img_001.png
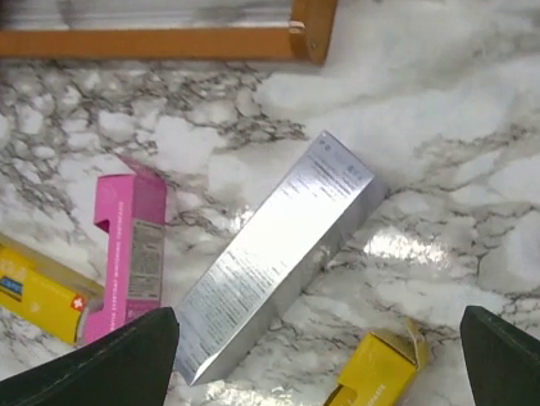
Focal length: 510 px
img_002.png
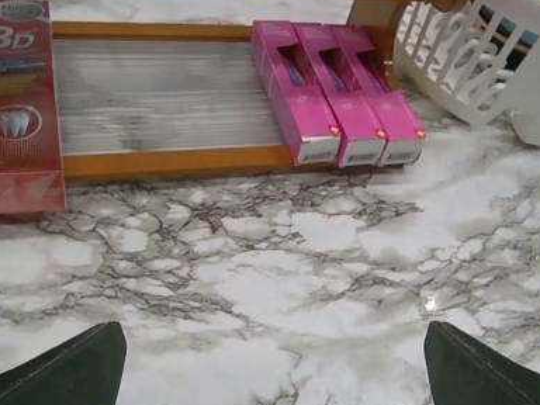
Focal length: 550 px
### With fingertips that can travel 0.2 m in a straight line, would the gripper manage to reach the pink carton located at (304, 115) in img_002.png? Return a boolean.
false

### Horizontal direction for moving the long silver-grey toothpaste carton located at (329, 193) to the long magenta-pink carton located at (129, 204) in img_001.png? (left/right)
left

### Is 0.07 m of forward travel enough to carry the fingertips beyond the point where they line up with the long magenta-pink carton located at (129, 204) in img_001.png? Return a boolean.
false

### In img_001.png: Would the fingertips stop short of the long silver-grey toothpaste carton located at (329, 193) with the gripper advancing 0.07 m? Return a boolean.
true

